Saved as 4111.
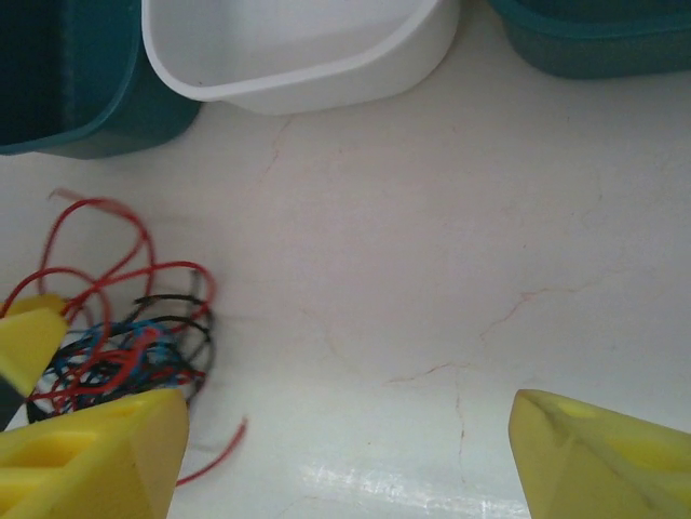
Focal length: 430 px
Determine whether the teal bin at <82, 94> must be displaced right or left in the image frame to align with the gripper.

Right.

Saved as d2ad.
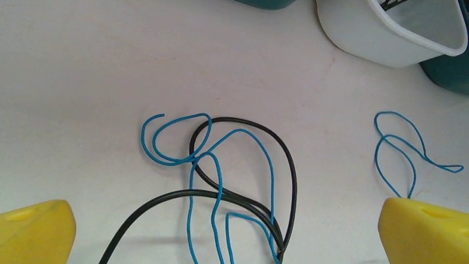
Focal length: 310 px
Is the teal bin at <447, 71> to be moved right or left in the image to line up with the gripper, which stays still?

Left.

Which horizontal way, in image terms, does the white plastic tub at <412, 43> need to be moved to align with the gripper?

Left.

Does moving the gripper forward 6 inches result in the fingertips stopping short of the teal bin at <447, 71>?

Yes.

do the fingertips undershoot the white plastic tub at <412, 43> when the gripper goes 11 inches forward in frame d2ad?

No.

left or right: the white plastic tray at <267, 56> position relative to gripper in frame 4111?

Left.

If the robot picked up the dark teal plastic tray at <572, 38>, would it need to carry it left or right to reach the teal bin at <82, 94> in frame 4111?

Left.

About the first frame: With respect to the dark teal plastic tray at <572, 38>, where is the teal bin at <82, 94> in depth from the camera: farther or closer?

Farther.

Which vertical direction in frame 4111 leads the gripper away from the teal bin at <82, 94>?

Down.

